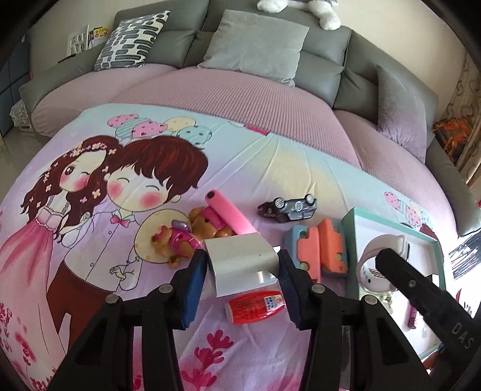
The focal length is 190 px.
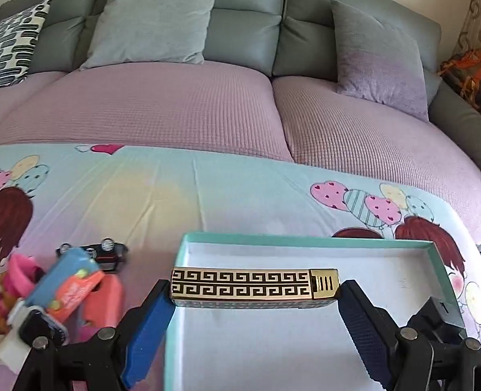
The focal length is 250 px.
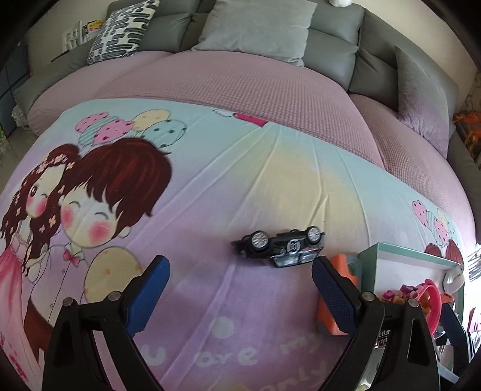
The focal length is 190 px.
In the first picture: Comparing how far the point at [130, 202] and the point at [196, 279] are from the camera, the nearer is the point at [196, 279].
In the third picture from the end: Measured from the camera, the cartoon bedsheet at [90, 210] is 6.9 inches away.
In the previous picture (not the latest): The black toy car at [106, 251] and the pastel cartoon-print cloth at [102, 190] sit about 4.4 inches from each other.
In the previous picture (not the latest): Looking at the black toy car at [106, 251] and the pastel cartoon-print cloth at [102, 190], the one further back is the pastel cartoon-print cloth.
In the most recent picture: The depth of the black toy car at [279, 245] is 4.9 inches.
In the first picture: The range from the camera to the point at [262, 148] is 11.8 inches.
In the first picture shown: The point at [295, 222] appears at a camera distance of 8.9 inches.
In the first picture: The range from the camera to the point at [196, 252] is 4.7 inches.
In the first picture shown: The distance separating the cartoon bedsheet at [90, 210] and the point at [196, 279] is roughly 7.3 inches.
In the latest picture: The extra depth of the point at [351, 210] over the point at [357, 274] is 2.0 inches.
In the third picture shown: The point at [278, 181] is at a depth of 7.4 inches.
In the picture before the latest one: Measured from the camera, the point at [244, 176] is 12.9 inches away.
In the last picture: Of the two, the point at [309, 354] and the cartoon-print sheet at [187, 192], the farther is the cartoon-print sheet at [187, 192].
